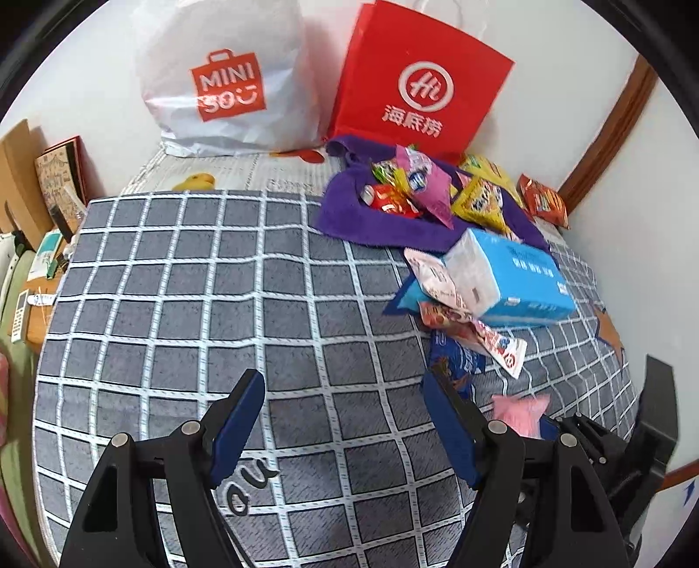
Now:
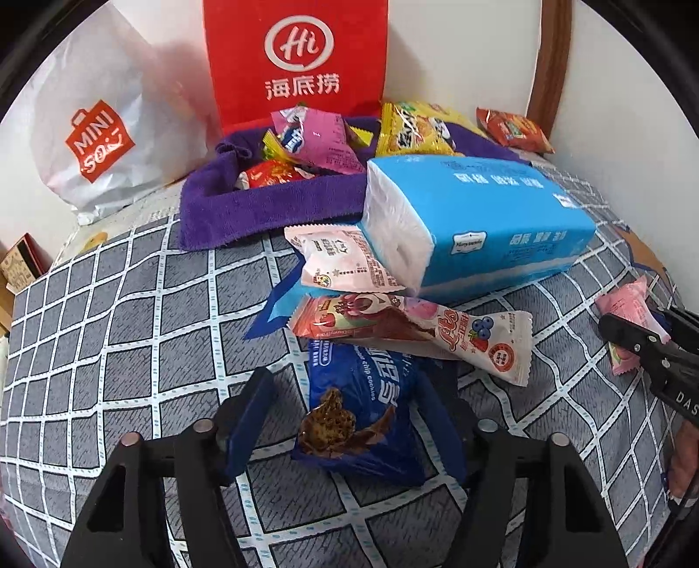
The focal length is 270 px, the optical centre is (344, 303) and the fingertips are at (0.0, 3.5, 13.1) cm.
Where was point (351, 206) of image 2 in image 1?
[443, 248]
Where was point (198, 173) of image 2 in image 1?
[345, 176]
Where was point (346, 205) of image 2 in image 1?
[442, 247]
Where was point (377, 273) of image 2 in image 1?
[458, 298]
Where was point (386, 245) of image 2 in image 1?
[463, 283]
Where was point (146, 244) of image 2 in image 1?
[281, 212]
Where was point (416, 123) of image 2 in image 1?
[490, 197]
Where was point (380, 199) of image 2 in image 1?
[469, 257]
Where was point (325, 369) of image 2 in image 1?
[442, 347]
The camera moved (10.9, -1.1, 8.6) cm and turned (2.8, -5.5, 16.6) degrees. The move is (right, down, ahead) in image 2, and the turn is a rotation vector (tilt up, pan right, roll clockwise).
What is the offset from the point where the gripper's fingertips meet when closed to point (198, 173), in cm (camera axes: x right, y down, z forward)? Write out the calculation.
Match in image 1: (345, 176)
Lens distortion: too large to triangulate
Estimated depth ≈ 18.2 cm
Right of the camera ≈ -12.2 cm
Down from the camera ≈ -10.9 cm
Offset = (right, down, depth) - fingertips = (-12.2, -10.9, 18.2) - (0.0, 3.5, 13.1) = (-12.2, -14.4, 5.1) cm
Is that point where the fingertips would close? no
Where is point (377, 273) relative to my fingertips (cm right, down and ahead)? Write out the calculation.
Match in image 1: (458, 298)
Lens distortion: too large to triangulate
Estimated depth ≈ 14.4 cm
Right of the camera = (x - centre x) × depth / focal length = (377 - 344) × 14.4 / 270 = 1.8 cm
Down from the camera = (y - centre y) × depth / focal length = (273 - 303) × 14.4 / 270 = -1.6 cm
Offset = (right, down, depth) - fingertips = (1.8, -1.6, 14.4) - (0.0, 3.5, 13.1) = (1.8, -5.1, 1.3) cm
Is that point where the fingertips would close? no
